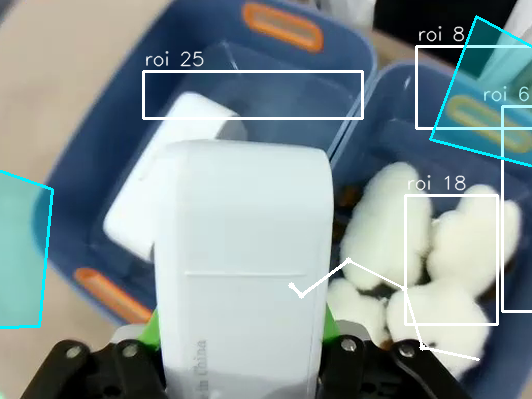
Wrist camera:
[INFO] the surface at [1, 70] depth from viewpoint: 47.9 centimeters
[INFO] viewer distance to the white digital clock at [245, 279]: 9.3 centimeters
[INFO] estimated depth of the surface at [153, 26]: 29.9 centimeters
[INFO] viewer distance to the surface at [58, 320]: 35.7 centimeters
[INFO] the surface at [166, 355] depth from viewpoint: 9.7 centimeters
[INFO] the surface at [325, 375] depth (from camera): 9.1 centimeters
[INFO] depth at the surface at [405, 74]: 26.1 centimeters
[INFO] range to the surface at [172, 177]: 9.0 centimeters
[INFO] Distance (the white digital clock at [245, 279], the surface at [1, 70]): 62.1 centimeters
